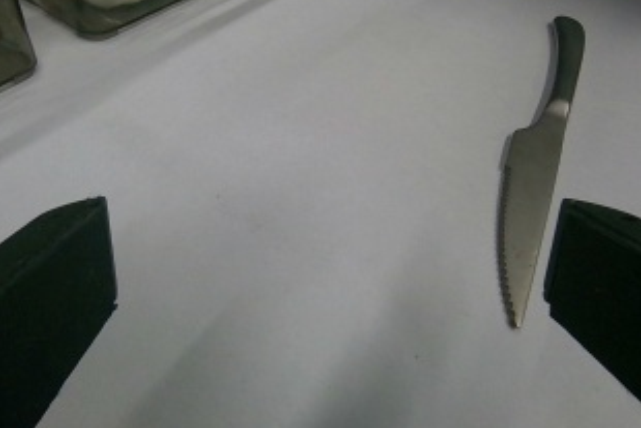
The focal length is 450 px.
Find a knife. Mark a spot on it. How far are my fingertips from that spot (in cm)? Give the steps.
Where the fingertips would meet: pixel (327, 213), depth ~ 11.4 cm
Knife: pixel (532, 164), depth ~ 18.8 cm
Forward = object depth - fingertip depth = 18.8 - 11.4 = 7.4 cm
Right of the fingertips ~ 9.2 cm
Down from the fingertips ~ -1.6 cm
Total distance = sqrt(forward**2 + right**2 + down**2) = sqrt(7.4**2 + 9.2**2 + (-1.6)**2) = 11.9 cm
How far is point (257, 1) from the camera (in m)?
0.249
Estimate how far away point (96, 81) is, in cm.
18.8
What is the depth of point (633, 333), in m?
0.068
